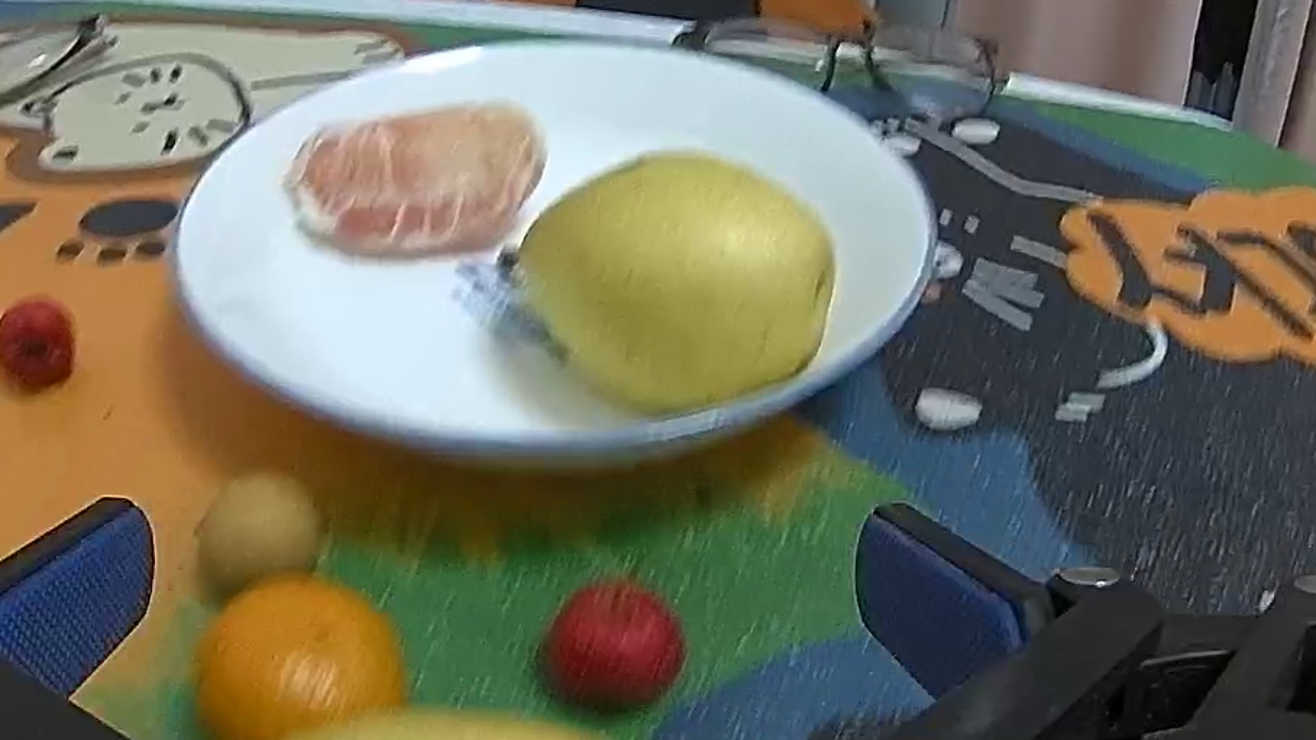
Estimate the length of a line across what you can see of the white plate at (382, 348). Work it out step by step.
Actual size ~ 19.2 cm
Opposite edges: (175, 254), (931, 254)
Size in pixels = 931 - 175 = 756 px
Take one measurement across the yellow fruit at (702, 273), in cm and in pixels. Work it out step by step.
Actual size ~ 6.7 cm
Opposite edges: (554, 336), (821, 223)
Size in pixels = sqrt((821 - 554)**2 + (336 - 223)**2) = 290 px
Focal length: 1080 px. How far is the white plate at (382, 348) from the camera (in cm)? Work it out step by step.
Distance from the camera = focal length * actual size / size in pixels = 1080 * 19.2 / 756 = 27.4 cm
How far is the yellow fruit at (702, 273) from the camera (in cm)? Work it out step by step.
Distance from the camera = focal length * actual size / size in pixels = 1080 * 6.7 / 290 = 25.0 cm
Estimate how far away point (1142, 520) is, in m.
0.223
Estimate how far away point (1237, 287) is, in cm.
30.1
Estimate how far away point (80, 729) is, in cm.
6.3
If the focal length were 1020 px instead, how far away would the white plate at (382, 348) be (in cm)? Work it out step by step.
Distance from the camera = focal length * actual size / size in pixels = 1020 * 19.2 / 756 = 25.9 cm
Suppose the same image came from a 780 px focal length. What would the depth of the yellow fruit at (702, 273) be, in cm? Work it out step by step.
Distance from the camera = focal length * actual size / size in pixels = 780 * 6.7 / 290 = 18.0 cm
